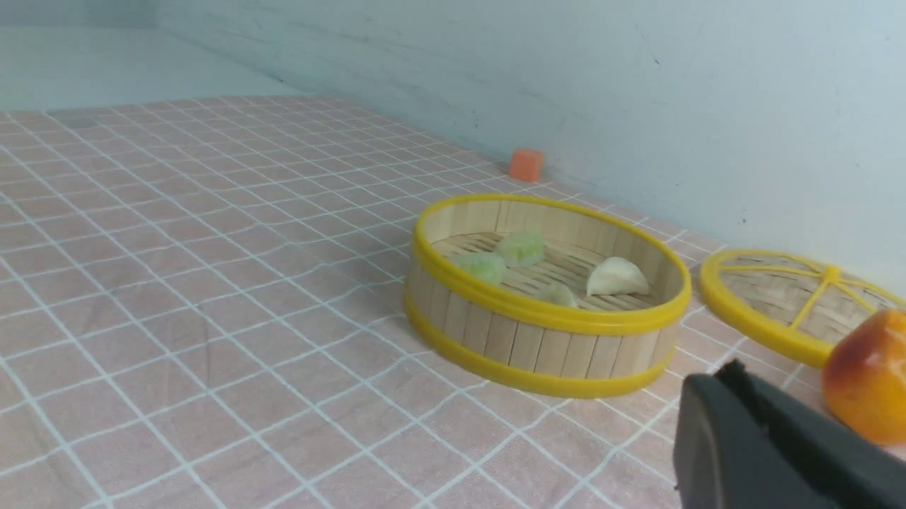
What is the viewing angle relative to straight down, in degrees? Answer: approx. 66°
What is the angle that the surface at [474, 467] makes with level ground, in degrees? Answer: approx. 0°
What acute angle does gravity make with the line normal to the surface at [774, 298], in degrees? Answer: approx. 4°
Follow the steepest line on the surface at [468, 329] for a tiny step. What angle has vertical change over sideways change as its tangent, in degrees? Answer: approx. 89°
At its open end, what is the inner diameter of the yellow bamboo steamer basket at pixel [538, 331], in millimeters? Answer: approx. 202 millimeters
